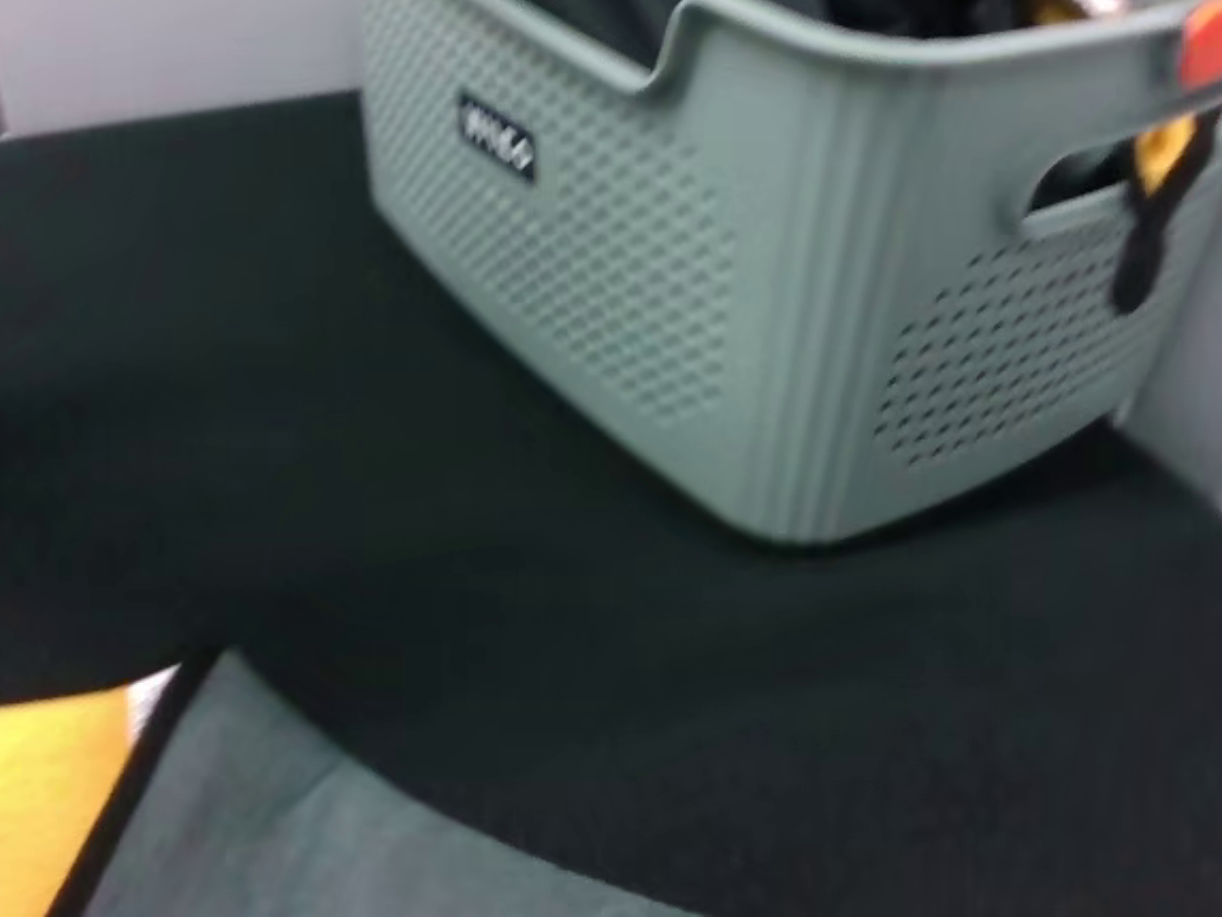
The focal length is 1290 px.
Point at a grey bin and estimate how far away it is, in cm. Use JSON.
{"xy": [766, 246], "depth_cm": 39.2}
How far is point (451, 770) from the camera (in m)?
0.369
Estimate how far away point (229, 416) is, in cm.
49.0
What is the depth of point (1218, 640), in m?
0.443
